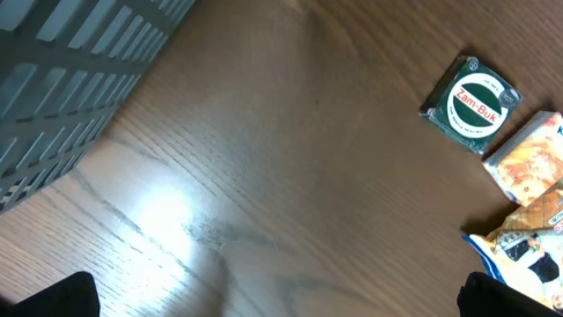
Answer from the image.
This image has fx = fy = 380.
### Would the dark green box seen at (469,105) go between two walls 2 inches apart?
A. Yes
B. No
B

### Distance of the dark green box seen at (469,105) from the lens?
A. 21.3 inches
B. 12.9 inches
B

